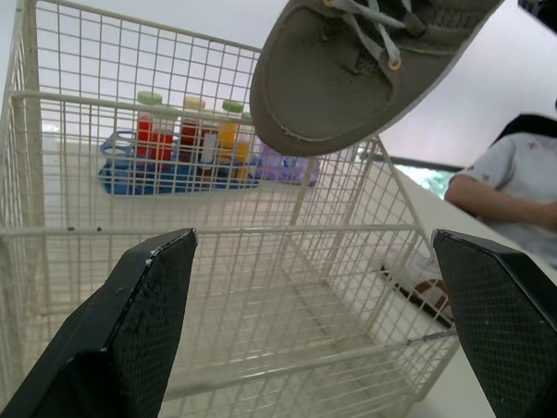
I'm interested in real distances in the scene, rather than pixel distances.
How far is the spot at pixel column 529, row 298 away from the spot at pixel column 520, row 176?
I'd say 105.1 centimetres.
Tell me which of the spot at pixel column 520, row 176 and the spot at pixel column 450, row 279 is more distant from the lens.
The spot at pixel column 520, row 176 is the more distant one.
I need to know: is the spot at pixel column 338, row 310 over 22 centimetres from the camera? Yes or no?
Yes
